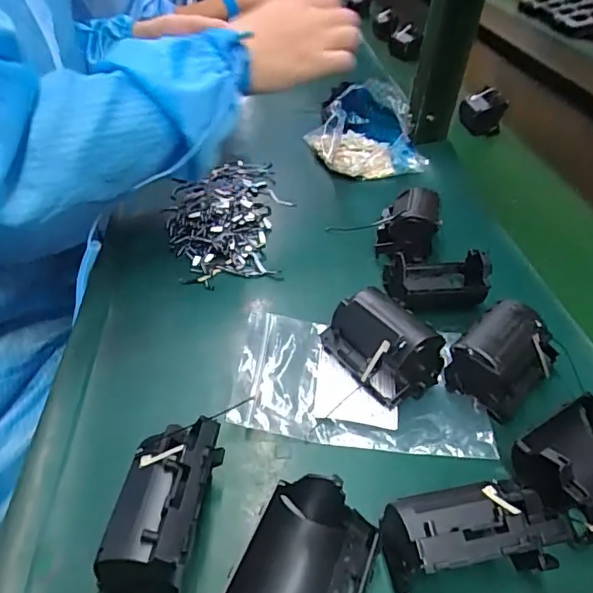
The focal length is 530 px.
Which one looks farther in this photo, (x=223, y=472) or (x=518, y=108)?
(x=518, y=108)

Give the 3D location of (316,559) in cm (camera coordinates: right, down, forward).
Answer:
(0.9, 12.2, 24.4)

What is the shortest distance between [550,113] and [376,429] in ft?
5.291

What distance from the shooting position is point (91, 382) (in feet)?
1.097

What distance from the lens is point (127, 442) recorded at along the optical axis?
29.9 cm

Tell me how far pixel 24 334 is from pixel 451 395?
37.7 cm

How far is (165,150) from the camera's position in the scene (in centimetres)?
40.1

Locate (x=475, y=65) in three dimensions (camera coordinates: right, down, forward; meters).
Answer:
(0.471, -0.608, 1.386)

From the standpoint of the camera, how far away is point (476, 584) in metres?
0.244

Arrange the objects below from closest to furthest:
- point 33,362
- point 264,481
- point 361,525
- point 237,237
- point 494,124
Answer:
point 361,525, point 264,481, point 237,237, point 33,362, point 494,124

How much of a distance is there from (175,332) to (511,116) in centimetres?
155.0

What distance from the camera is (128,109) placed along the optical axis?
0.370 meters

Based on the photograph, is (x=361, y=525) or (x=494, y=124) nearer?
(x=361, y=525)

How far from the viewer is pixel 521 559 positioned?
0.249 metres

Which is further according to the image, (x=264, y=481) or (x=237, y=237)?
(x=237, y=237)

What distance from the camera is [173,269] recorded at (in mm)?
420

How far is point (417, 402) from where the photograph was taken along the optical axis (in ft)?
1.074

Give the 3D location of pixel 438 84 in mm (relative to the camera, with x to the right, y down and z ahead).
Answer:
(157, -234, 580)

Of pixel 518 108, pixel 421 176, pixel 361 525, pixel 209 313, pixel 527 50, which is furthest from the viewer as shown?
pixel 518 108

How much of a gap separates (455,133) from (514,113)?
102.3 cm

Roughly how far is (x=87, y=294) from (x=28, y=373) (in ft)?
0.530

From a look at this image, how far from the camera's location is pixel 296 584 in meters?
0.234

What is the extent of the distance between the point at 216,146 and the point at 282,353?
177 millimetres
